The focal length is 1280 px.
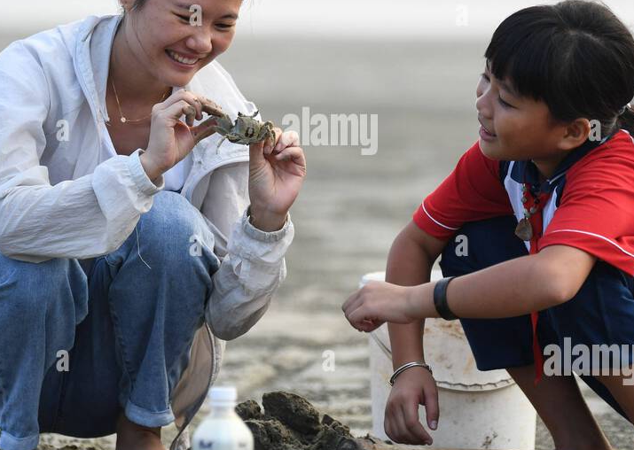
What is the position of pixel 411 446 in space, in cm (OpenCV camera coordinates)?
(24, 56, 328)

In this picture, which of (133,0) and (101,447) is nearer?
(133,0)

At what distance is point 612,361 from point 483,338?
19.0 inches

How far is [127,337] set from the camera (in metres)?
3.40

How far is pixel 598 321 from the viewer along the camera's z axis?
2.97m

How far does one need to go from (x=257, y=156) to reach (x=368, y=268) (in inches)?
153

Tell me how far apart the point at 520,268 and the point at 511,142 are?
39 centimetres

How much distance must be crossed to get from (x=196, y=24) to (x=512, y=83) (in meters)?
0.85

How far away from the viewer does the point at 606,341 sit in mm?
2972

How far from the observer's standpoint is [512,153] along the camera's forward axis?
10.4 feet

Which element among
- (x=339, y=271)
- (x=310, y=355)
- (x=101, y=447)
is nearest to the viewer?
(x=101, y=447)

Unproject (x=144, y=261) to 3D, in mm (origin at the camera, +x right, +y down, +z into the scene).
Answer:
(-446, 94, 3314)

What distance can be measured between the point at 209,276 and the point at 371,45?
25066mm

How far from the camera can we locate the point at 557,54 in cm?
301

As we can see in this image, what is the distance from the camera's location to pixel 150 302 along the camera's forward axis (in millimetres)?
3357

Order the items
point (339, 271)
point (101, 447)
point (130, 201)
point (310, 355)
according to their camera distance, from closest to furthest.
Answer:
point (130, 201), point (101, 447), point (310, 355), point (339, 271)

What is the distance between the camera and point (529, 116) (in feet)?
10.1

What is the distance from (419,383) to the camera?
342 centimetres

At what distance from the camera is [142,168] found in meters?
3.12

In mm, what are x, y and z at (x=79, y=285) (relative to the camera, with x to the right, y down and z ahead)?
(-613, 156, 3320)

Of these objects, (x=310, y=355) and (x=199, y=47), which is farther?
(x=310, y=355)

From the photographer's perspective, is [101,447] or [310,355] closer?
[101,447]

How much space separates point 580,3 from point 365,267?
424 centimetres
